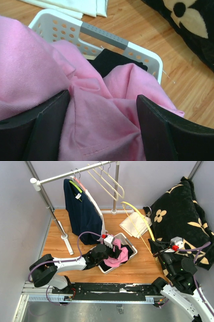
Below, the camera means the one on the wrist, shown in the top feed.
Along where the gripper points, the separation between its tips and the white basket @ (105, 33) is 5.1 inches.
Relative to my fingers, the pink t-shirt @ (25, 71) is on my left.
